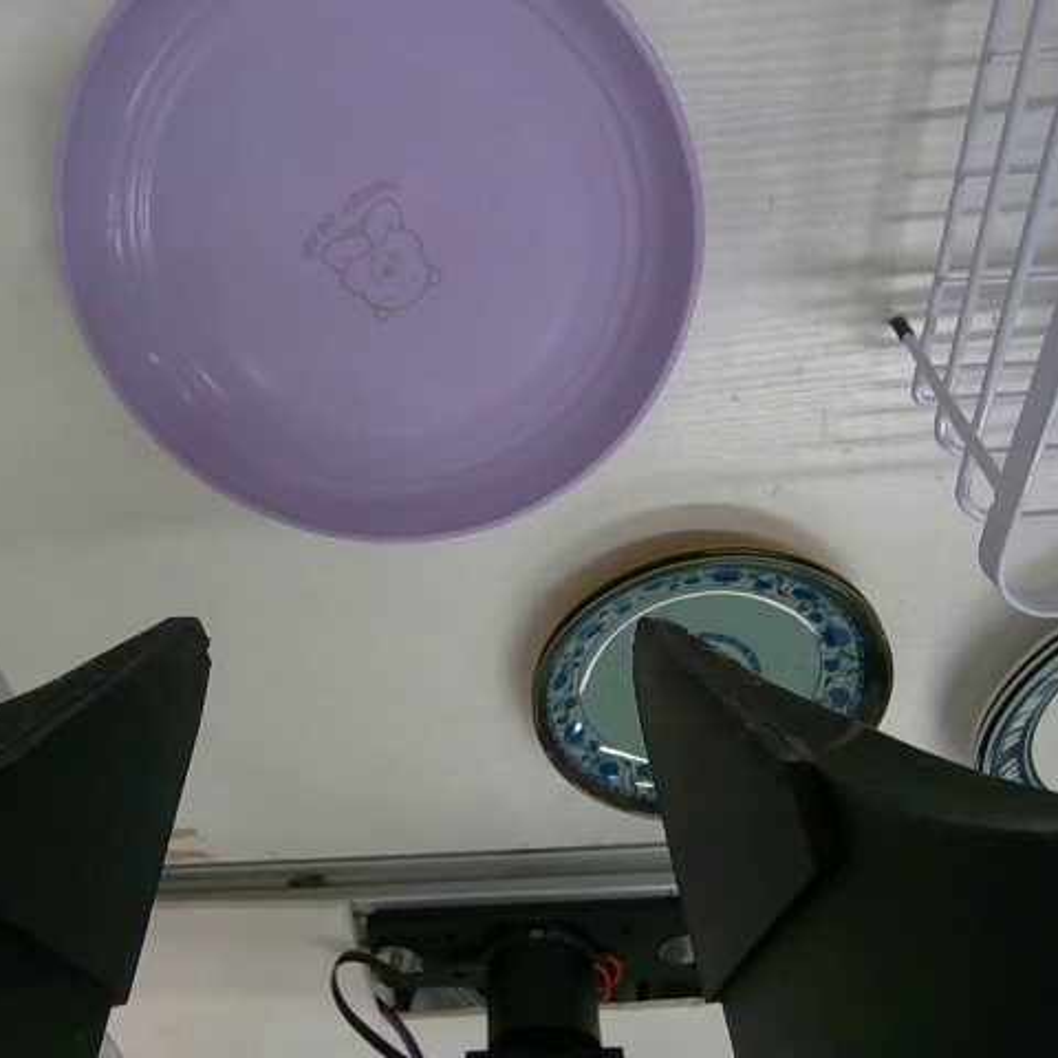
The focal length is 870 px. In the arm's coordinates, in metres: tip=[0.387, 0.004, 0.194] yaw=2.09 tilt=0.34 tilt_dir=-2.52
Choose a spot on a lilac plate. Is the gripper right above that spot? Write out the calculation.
Lilac plate: at (380, 241)
Spot straight below the gripper: (448, 322)
Gap right in the picture ~ -0.022 m
Gap up in the picture ~ 0.029 m
Picture right, in the arm's axes = (cos(yaw), sin(yaw)) = (cos(2.09), sin(2.09)) = (-0.496, 0.868)
Picture up, in the arm's axes = (-sin(yaw), cos(yaw)) = (-0.868, -0.496)
Move = gap right * picture right + gap up * picture up = -0.022 * (-0.496, 0.868) + 0.029 * (-0.868, -0.496) = (-0.014, -0.033) m
Goal = tip + move = (0.387, 0.004) + (-0.014, -0.033) = (0.373, -0.029) m
Distance to move = sqrt((-0.014)**2 + (-0.033)**2) = 0.036 m
Lined up (within 0.02 m)? 0.036 >= 0.02, so no
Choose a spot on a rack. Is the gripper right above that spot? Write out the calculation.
Rack: at (997, 353)
Spot straight below the gripper: (448, 322)
Gap right in the picture ~ 0.163 m
Gap up in the picture ~ 0.008 m (measured parallel to the ground, though from here the point appears below the landing spot)
Picture right, in the arm's axes = (cos(yaw), sin(yaw)) = (cos(2.09), sin(2.09)) = (-0.496, 0.868)
Picture up, in the arm's axes = (-sin(yaw), cos(yaw)) = (-0.868, -0.496)
Move = gap right * picture right + gap up * picture up = 0.163 * (-0.496, 0.868) + 0.008 * (-0.868, -0.496) = (-0.088, 0.138) m
Goal = tip + move = (0.387, 0.004) + (-0.088, 0.138) = (0.299, 0.142) m
Distance to move = sqrt((-0.088)**2 + 0.138**2) = 0.164 m
Lined up (within 0.02 m)? 0.164 >= 0.02, so no
